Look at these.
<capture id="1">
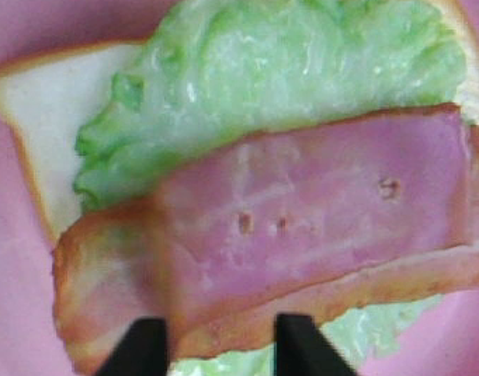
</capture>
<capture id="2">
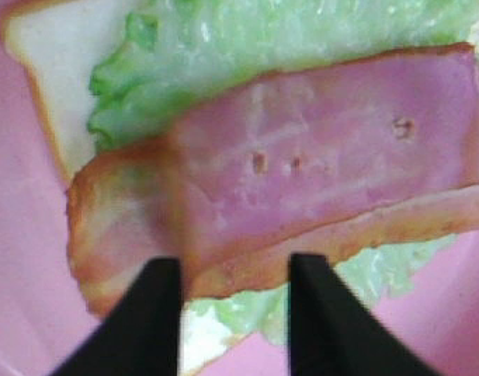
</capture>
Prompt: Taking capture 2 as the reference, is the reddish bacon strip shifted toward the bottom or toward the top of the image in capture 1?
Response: toward the bottom

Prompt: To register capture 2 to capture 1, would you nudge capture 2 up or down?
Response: down

